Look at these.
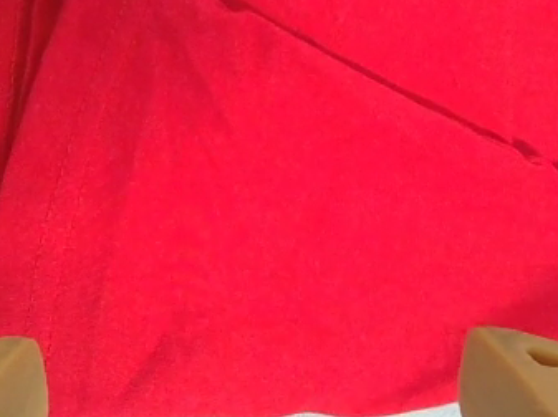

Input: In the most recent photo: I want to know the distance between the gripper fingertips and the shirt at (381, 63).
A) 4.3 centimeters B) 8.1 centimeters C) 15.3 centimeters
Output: C
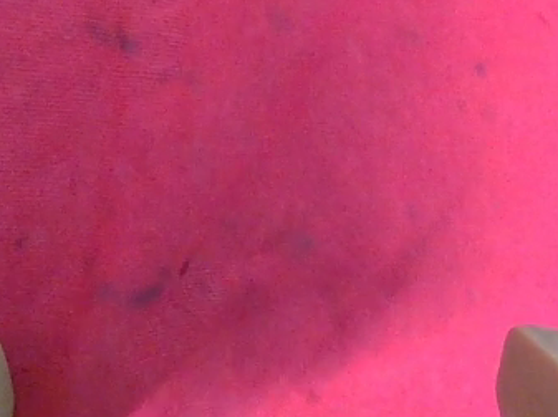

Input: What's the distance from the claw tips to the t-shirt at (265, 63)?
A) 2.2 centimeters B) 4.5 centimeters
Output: B
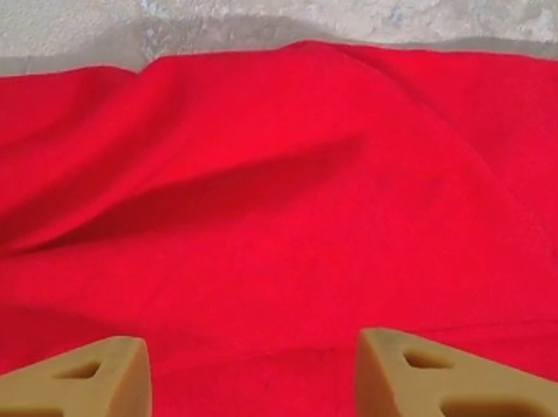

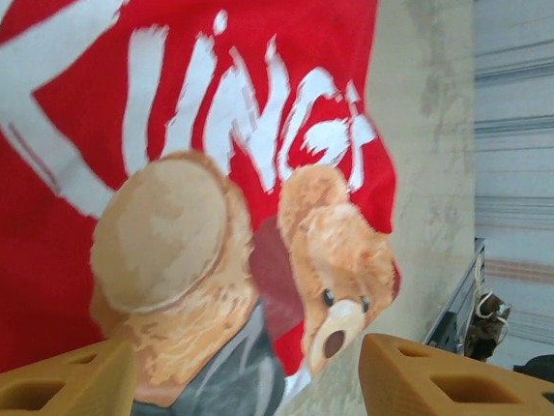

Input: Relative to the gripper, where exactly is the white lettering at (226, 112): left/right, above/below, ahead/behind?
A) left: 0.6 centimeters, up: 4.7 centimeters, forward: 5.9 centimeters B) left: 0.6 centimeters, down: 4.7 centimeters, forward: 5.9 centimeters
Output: A
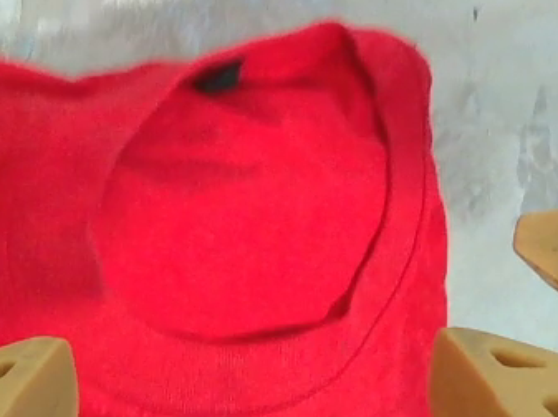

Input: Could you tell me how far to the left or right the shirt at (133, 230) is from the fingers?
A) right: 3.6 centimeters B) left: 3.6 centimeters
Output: B
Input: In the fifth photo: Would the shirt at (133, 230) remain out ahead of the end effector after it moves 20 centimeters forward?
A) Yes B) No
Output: B
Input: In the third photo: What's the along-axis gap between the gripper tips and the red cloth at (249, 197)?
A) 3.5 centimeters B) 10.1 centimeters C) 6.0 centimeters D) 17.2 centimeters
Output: B
